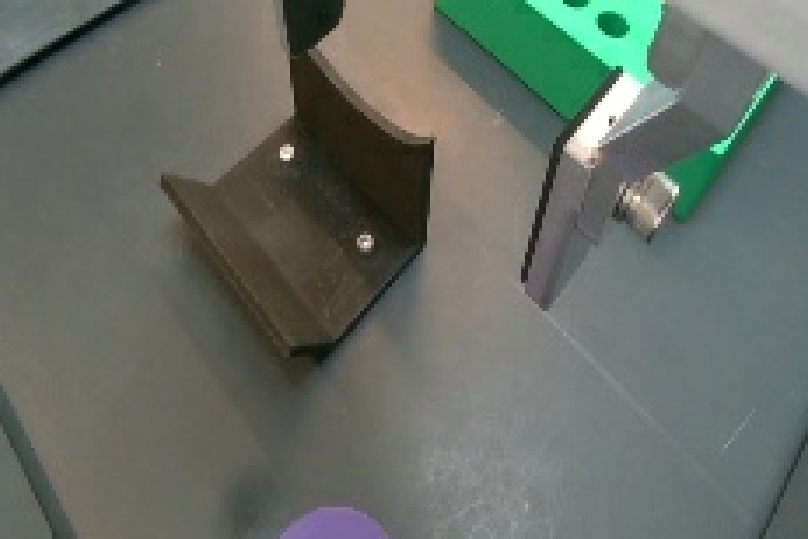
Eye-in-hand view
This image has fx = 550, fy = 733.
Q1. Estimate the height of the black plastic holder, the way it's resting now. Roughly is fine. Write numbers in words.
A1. Two inches.

